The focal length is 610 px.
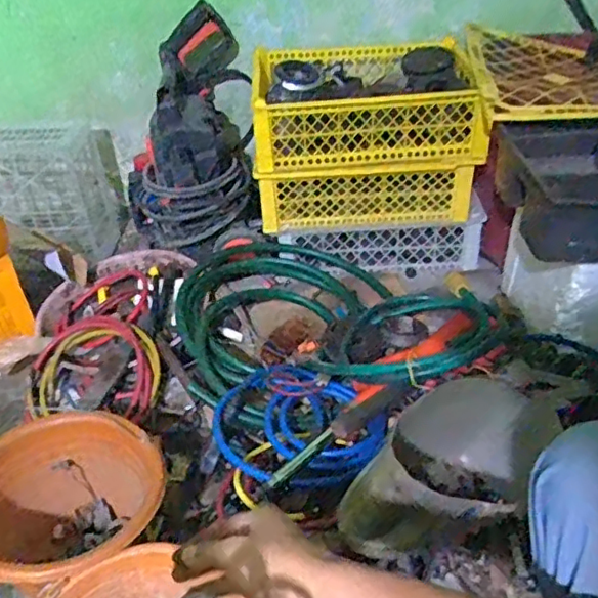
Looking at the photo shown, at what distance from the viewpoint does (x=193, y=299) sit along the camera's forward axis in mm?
1172

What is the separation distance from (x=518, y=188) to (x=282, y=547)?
2.877 ft

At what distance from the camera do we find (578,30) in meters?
1.228

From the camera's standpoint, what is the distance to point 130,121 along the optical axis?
54.53 inches

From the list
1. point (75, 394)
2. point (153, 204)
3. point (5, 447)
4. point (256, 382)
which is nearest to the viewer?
point (5, 447)

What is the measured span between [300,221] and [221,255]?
0.179 metres

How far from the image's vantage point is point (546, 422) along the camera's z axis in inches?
27.68

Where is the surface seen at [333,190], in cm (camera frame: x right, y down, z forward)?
(6.5, -20.3, 115.0)

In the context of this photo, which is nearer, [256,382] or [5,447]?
[5,447]

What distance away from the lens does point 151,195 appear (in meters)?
1.229

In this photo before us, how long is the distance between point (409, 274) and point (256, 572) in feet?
3.136

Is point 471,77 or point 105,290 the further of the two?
point 105,290

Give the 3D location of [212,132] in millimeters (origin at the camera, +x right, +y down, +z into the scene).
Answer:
(-165, -318, 1166)

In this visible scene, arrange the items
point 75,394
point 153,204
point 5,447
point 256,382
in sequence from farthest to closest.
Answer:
1. point 153,204
2. point 75,394
3. point 256,382
4. point 5,447

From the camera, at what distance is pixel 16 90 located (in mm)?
1293

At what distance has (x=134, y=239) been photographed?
146.5 centimetres

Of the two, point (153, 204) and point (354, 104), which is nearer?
point (354, 104)

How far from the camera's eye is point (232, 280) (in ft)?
4.065

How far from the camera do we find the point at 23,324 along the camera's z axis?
114.3 cm

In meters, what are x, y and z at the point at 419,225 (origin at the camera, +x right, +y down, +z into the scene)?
(0.241, -0.146, 1.221)

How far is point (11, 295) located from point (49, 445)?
15.32 inches

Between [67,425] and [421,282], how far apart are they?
771mm

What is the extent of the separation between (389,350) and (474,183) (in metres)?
0.368
